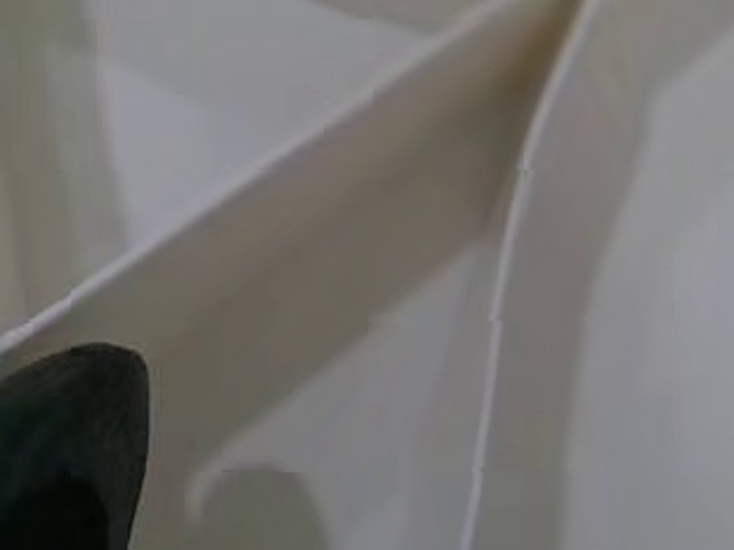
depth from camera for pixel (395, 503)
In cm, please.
12.6cm
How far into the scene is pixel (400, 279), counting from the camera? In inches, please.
5.5in
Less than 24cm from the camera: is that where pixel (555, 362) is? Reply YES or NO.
YES
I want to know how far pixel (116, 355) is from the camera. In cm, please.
9.7cm
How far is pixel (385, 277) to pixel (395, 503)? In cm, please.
3.3cm
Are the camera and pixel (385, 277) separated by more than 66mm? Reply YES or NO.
YES
